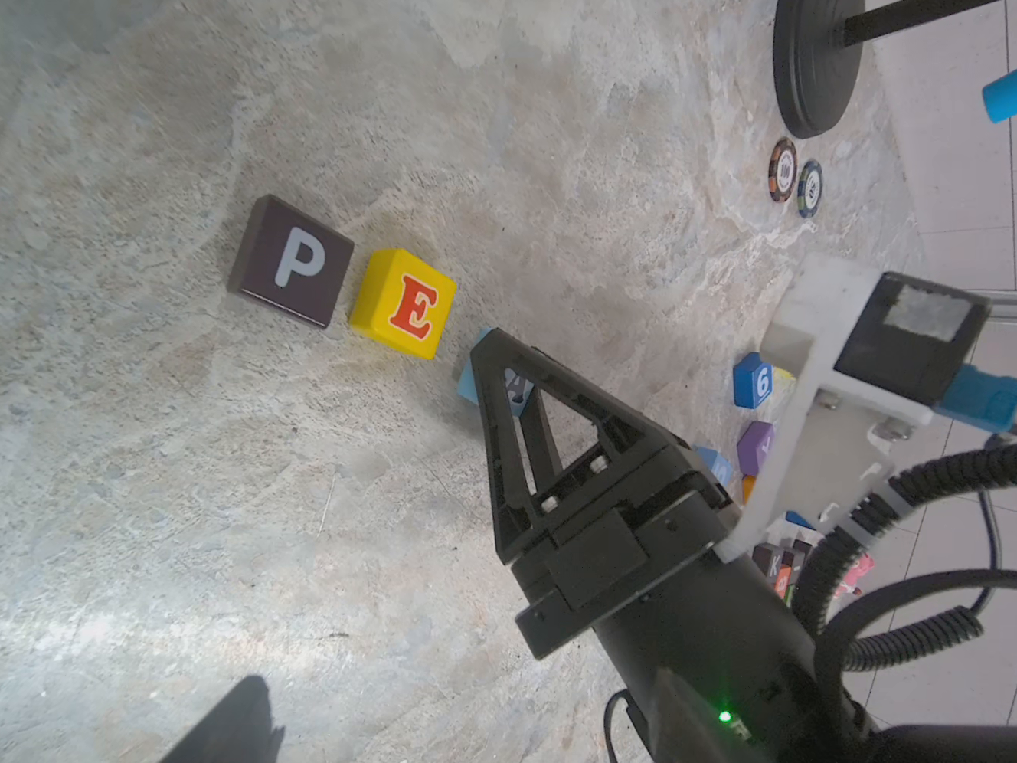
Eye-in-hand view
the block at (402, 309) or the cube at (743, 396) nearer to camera The block.
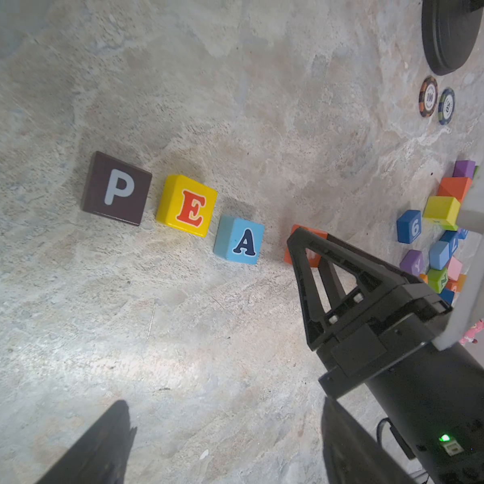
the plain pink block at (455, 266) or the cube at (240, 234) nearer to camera The cube.
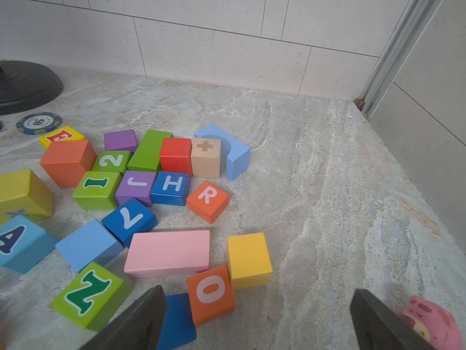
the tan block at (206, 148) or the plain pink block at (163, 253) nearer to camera The plain pink block.
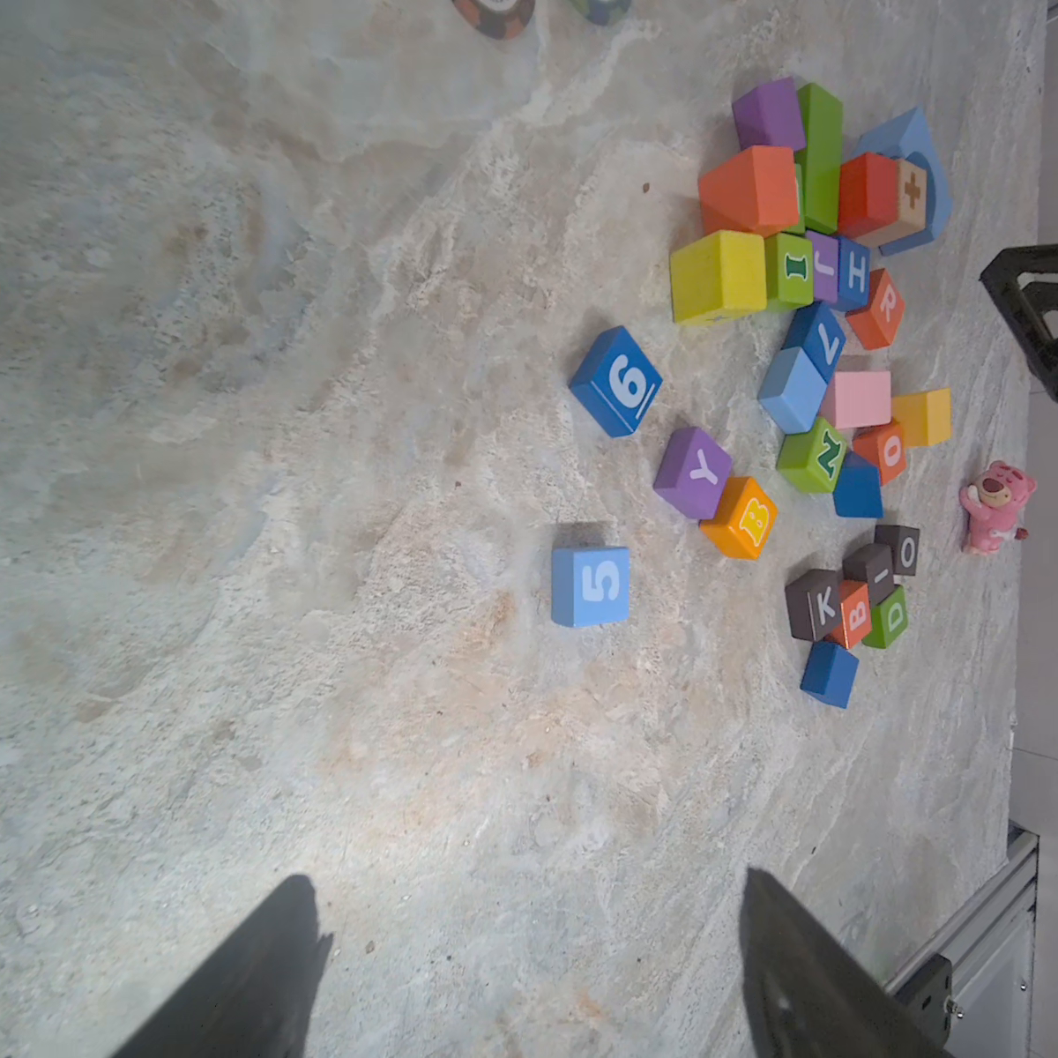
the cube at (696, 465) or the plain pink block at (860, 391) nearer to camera The cube.
